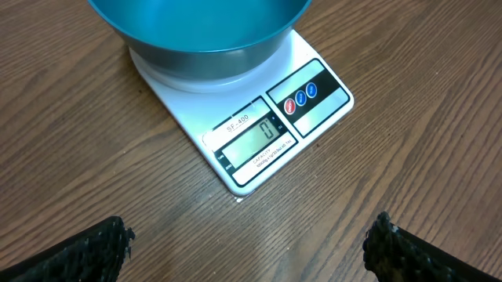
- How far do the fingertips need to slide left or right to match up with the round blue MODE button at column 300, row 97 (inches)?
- 1.8 in to the right, more or less.
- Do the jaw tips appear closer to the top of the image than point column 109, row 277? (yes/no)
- Yes.
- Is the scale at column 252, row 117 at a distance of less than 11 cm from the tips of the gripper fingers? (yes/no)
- no
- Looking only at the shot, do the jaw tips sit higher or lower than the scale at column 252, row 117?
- The jaw tips are lower in the shot.
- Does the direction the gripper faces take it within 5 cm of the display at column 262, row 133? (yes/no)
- yes
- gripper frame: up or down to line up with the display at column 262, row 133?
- Move down.
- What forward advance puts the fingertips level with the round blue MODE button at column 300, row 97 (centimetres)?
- Roughly 16.5 cm ahead of the tips.
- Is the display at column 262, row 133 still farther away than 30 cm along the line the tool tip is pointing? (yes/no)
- no
